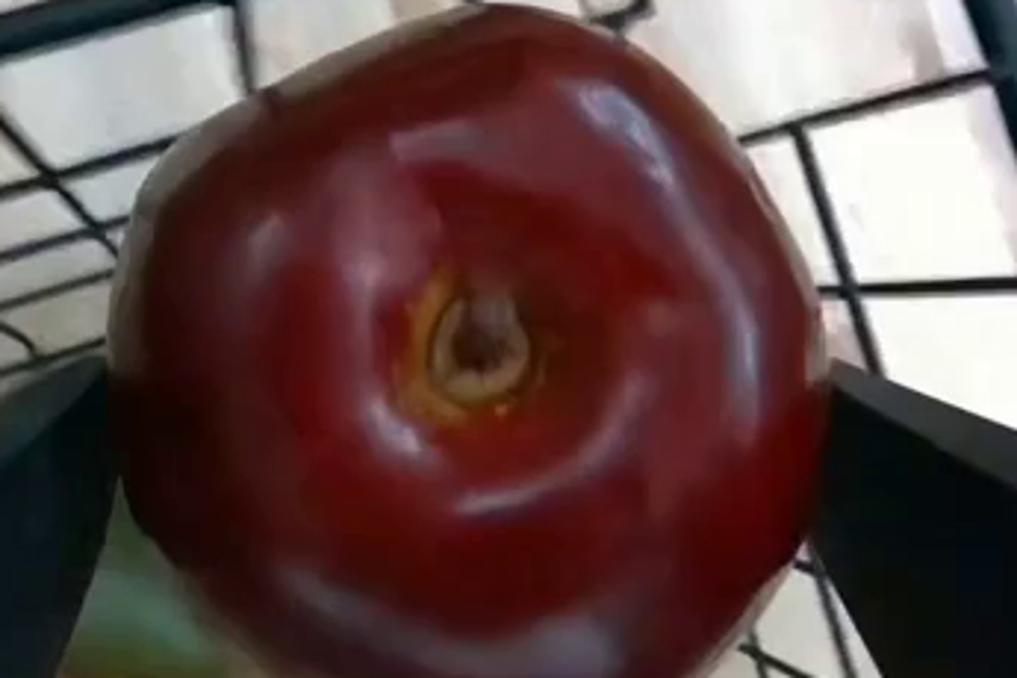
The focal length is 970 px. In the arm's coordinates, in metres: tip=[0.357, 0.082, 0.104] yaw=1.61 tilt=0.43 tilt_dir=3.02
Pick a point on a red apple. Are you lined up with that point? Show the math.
Red apple: at (461, 399)
Going straight down, the gripper lands at: (476, 405)
Gap right in the image ~ -0.006 m
Gap up in the image ~ 0.004 m
Image right, in the arm's axes = (cos(yaw), sin(yaw)) = (cos(1.61), sin(1.61)) = (-0.039, 0.999)
Image up, in the arm's axes = (-sin(yaw), cos(yaw)) = (-0.999, -0.039)
Move = gap right * image right + gap up * image up = -0.006 * (-0.039, 0.999) + 0.004 * (-0.999, -0.039) = (-0.004, -0.006) m
Target = tip + move = (0.357, 0.082) + (-0.004, -0.006) = (0.353, 0.076) m
Length of the move = sqrt((-0.004)**2 + (-0.006)**2) = 0.007 m
Lined up (within 0.02 m)? 0.007 < 0.02, so yes
